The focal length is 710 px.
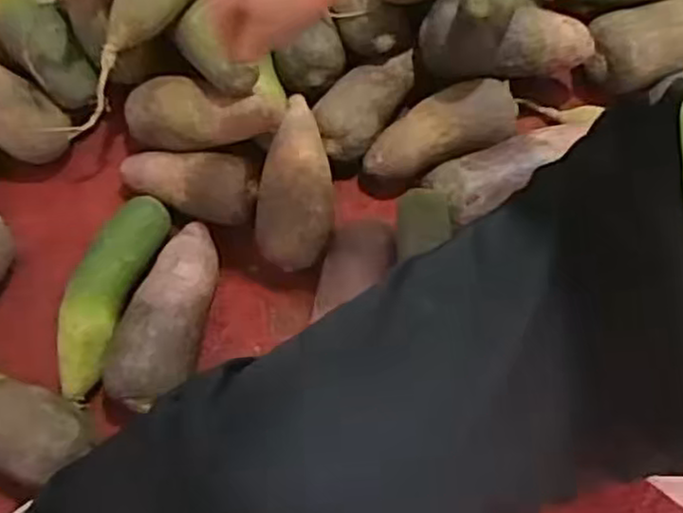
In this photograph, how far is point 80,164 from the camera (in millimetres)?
732

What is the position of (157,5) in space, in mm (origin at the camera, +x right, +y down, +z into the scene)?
(-161, -220, 631)

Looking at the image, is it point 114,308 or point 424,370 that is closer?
point 424,370

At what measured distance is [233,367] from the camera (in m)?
0.32

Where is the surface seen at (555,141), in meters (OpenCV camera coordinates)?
(0.203, -0.109, 0.672)

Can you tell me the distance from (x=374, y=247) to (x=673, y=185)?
297mm

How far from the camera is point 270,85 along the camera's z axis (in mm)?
697

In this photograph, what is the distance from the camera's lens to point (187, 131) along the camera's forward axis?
67.3 centimetres

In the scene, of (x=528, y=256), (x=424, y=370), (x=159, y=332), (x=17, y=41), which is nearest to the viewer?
(x=424, y=370)

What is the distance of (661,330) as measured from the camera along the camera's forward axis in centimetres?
34.7

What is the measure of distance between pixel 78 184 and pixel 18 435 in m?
0.26

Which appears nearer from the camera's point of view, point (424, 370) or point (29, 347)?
point (424, 370)

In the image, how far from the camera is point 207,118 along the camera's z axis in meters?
0.66

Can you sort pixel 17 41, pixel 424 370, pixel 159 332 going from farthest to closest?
pixel 17 41 > pixel 159 332 > pixel 424 370

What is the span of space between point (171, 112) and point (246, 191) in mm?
100

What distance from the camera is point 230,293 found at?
71.2 centimetres

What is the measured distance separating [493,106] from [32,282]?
489 mm

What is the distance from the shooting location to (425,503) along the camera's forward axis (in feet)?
0.93

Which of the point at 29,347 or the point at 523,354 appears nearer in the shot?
the point at 523,354

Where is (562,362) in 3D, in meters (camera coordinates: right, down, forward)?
(0.098, 0.047, 0.310)

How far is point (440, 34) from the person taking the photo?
26.22 inches

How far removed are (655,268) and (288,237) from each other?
1.205 ft

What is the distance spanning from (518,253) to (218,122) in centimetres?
39.4
